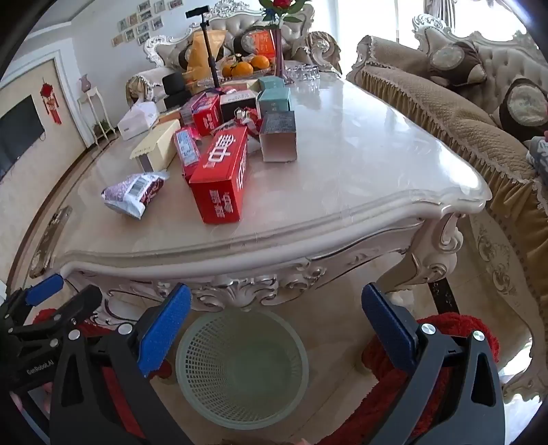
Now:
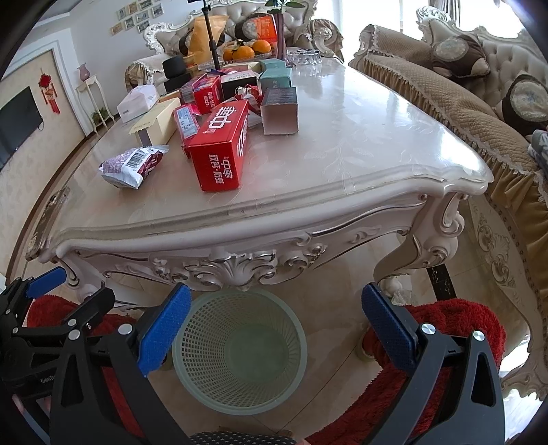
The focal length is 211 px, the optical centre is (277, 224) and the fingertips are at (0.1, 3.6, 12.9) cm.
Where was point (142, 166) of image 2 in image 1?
[144, 195]
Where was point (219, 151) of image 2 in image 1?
[219, 186]
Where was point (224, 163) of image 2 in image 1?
[225, 199]
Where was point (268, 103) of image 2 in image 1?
[266, 131]
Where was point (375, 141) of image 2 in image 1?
[373, 165]
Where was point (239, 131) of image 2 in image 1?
[238, 164]
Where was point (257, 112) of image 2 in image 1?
[256, 137]
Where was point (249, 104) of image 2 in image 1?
[249, 129]
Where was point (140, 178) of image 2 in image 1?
[142, 207]
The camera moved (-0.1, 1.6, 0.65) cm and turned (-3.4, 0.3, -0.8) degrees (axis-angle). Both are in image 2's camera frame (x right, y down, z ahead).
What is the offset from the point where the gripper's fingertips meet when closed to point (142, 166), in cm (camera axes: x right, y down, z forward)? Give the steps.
In image 1: (144, 195)
Lens distortion: too large to triangulate
Depth: about 18.0 cm
Right of the camera: about -14.0 cm
Down from the camera: about -6.0 cm
From the fingertips = (right, down, depth) - fingertips = (-14.0, -6.0, 18.0) - (0.1, 3.6, 12.9) = (-14.1, -9.6, 5.1) cm
Between the fingers? no
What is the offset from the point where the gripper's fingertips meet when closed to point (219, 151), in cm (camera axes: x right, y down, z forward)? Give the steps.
In image 1: (219, 186)
Lens distortion: too large to triangulate
Depth: about 14.1 cm
Right of the camera: about -4.2 cm
Down from the camera: about -5.3 cm
From the fingertips = (right, down, depth) - fingertips = (-4.2, -5.3, 14.1) - (0.1, 3.6, 12.9) = (-4.3, -8.9, 1.2) cm
Between the fingers? no
